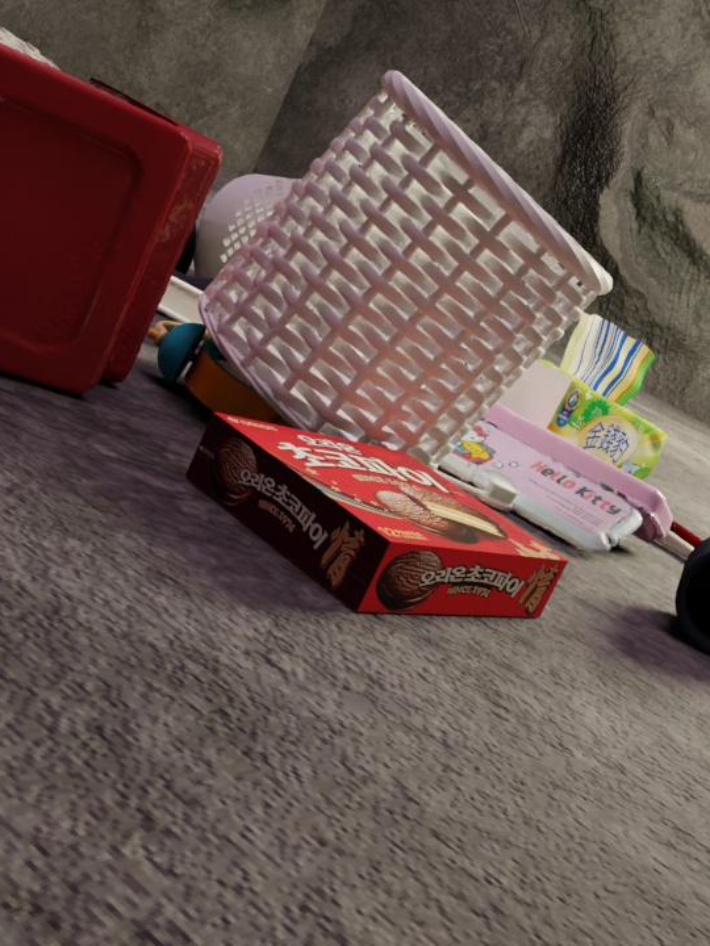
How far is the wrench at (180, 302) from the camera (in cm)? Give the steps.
Edges: (178, 277), (178, 322)
Physical size across the line of sight ≈ 3.1 cm
Size in pixels = 322 - 277 = 45 px
Focal length ≈ 1210 px
Depth = focal length × physical size / size in pixels = 1210 × 3.1 / 45 = 83.4 cm
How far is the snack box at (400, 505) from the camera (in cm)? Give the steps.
Edges: (212, 416), (531, 618)
Physical size across the line of sight ≈ 19.6 cm
Size in pixels = √((531 - 212)² + (618 - 416)²) = 378 px
Depth = focal length × physical size / size in pixels = 1210 × 19.6 / 378 = 62.7 cm
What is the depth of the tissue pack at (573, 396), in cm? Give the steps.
Edges: (519, 378), (660, 456)
Physical size across the line of sight ≈ 15.5 cm
Size in pixels = √((660 - 519)² + (456 - 378)²) = 161 px
Depth = focal length × physical size / size in pixels = 1210 × 15.5 / 161 = 116.5 cm
